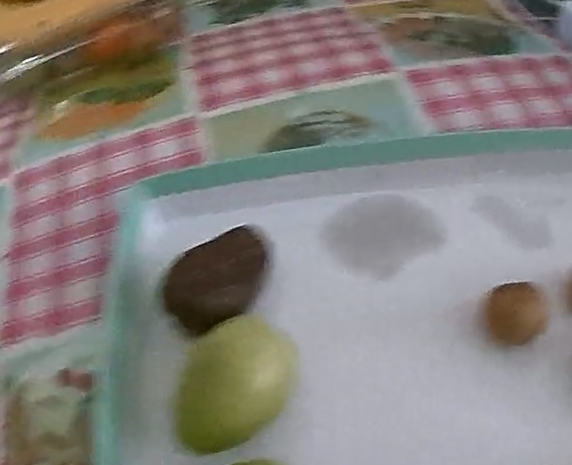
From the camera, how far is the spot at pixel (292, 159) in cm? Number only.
25.5

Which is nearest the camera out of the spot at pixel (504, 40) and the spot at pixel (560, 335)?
spot at pixel (560, 335)

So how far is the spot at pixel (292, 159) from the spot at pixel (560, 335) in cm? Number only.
14.4

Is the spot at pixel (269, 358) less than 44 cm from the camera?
Yes

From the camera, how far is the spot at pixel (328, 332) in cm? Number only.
22.1

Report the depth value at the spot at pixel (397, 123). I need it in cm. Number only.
29.6

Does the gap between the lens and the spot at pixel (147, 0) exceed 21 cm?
Yes

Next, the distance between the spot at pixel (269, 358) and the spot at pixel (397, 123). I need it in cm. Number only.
16.8

